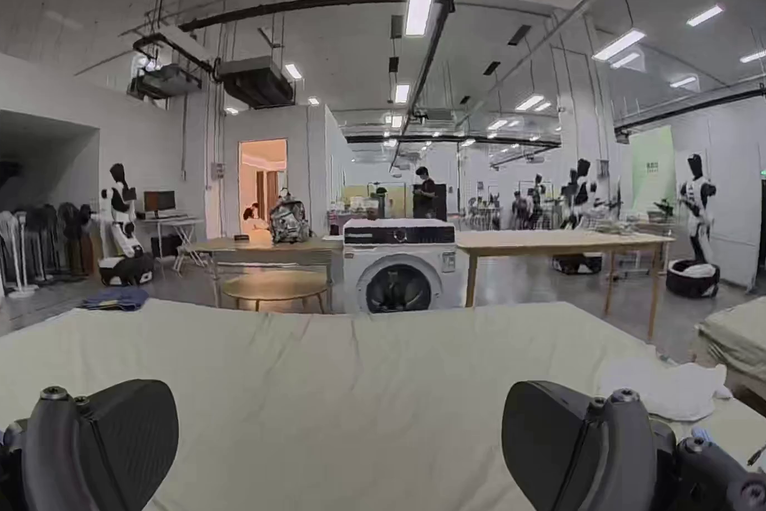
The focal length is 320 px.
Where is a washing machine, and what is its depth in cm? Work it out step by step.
Position in the image: (399, 264)
Edge pixels: (343, 266), (461, 264)
Apparent span = √((461 - 343)² + (266 - 264)²) = 118 px
Real span ≈ 63.1 cm
Depth = focal length × real span / apparent span = 320 × 63.1 / 118 = 171.1 cm
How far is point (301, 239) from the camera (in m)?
1.89
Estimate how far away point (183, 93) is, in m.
5.77
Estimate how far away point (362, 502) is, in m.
0.34
